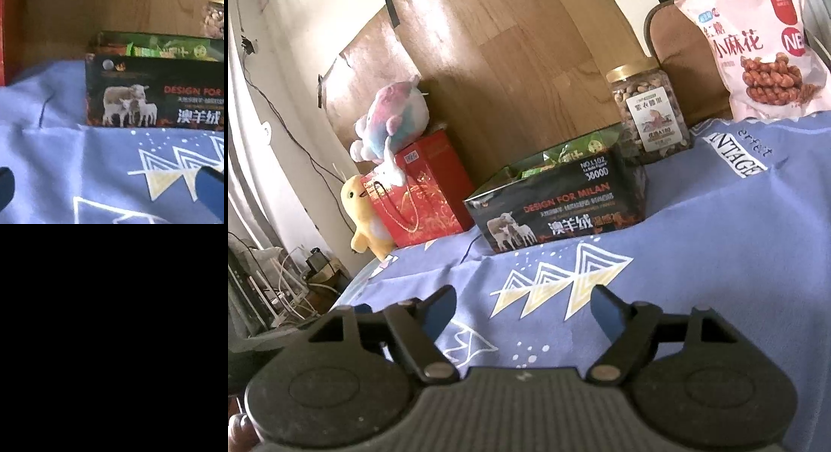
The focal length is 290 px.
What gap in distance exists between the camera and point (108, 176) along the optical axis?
249 millimetres

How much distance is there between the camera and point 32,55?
0.51 meters

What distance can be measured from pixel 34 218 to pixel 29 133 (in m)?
0.12

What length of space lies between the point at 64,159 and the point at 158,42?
218 millimetres

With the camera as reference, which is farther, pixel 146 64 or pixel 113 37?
pixel 113 37

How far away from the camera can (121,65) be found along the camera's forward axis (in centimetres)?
29.1

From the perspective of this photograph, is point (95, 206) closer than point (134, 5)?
Yes

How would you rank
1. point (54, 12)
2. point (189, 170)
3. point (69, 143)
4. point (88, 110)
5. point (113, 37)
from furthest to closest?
1. point (54, 12)
2. point (113, 37)
3. point (88, 110)
4. point (69, 143)
5. point (189, 170)

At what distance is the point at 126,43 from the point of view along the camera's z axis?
399 millimetres

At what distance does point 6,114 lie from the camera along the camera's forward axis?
1.083 ft

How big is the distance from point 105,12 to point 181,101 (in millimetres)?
276

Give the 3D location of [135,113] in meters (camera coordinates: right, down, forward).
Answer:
(0.026, 0.002, 0.314)

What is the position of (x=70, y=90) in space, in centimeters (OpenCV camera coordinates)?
(-5.7, -3.0, 39.6)

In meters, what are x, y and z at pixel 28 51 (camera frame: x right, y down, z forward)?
(-0.154, -0.111, 0.508)

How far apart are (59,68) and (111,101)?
188 millimetres

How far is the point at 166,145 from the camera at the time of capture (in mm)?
295

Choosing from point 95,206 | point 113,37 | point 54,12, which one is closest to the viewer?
point 95,206

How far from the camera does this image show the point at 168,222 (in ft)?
0.68

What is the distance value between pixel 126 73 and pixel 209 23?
0.26 meters

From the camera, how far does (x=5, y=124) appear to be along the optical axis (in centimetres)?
31.0

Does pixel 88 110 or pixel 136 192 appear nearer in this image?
pixel 136 192

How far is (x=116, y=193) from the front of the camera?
0.23m

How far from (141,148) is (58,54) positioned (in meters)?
0.30
